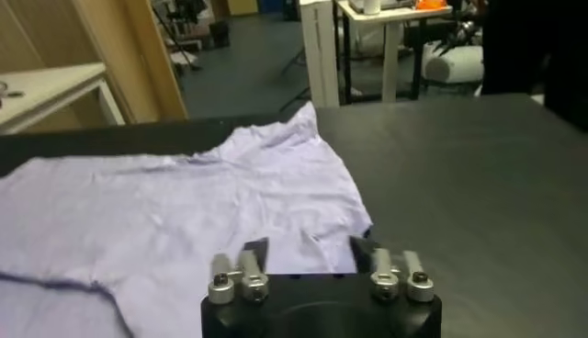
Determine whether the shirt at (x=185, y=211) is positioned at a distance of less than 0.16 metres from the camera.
no
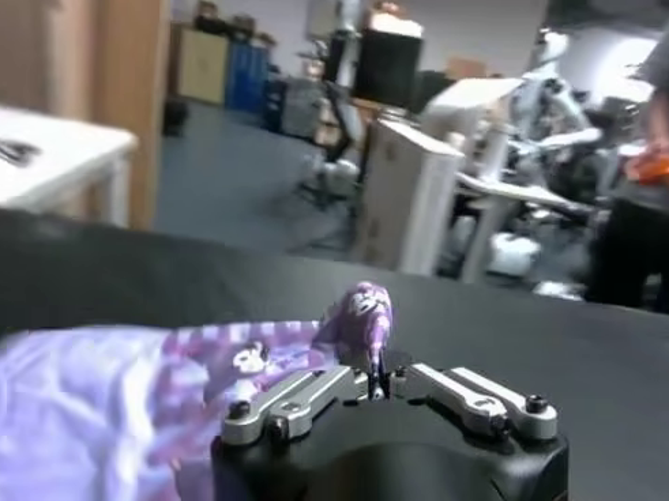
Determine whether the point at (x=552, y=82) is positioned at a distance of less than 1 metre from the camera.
no
